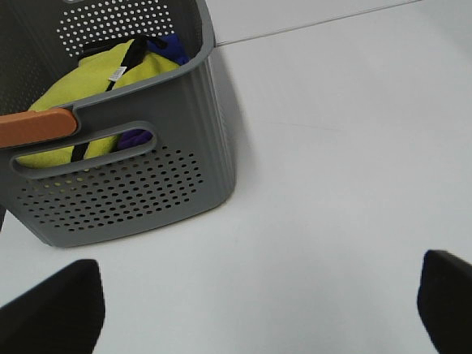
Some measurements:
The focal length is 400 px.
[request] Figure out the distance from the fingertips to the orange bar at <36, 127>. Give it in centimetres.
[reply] 22.5cm
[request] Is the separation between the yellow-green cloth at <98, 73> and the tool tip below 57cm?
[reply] Yes
